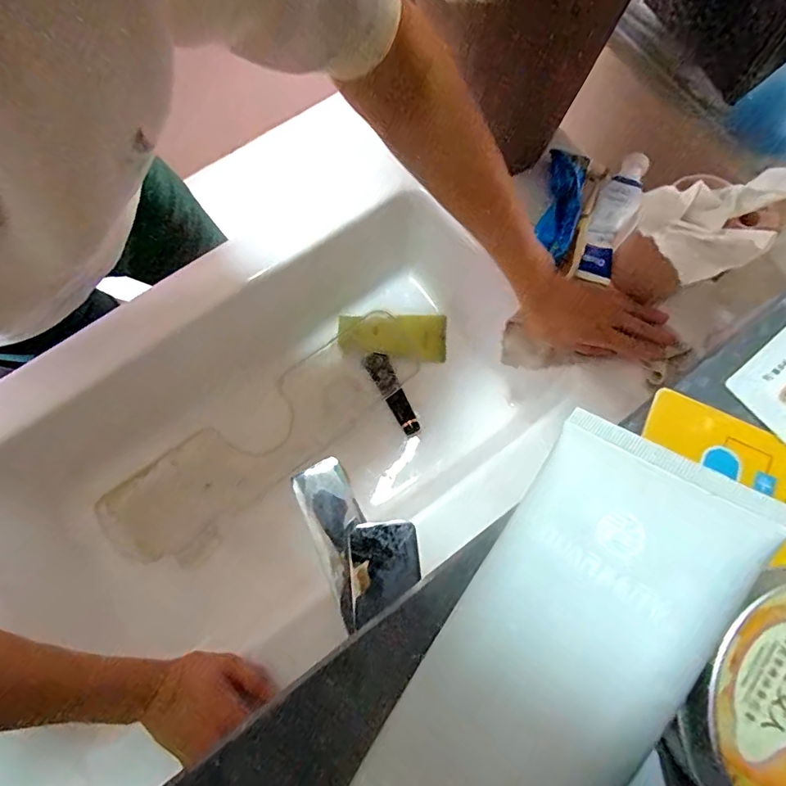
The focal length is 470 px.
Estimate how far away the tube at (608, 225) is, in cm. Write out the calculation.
Edge pixels: (637, 152), (587, 282)
Actual span ~ 16.0 cm
Span in the image = sqrt((637 - 587)**2 + (282 - 152)**2) = 139 px
Distance from the camera = focal length * actual span / span in the image = 470 * 16.0 / 139 = 54.1 cm
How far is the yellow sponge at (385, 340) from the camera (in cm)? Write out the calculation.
Edge pixels: (337, 333), (446, 340)
Actual span ~ 15.6 cm
Span in the image = sqrt((446 - 337)**2 + (340 - 333)**2) = 109 px
Distance from the camera = focal length * actual span / span in the image = 470 * 15.6 / 109 = 67.3 cm
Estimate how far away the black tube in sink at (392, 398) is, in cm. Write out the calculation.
Edge pixels: (371, 354), (419, 432)
Actual span ~ 12.8 cm
Span in the image = sqrt((419 - 371)**2 + (432 - 354)**2) = 92 px
Distance from the camera = focal length * actual span / span in the image = 470 * 12.8 / 92 = 65.4 cm
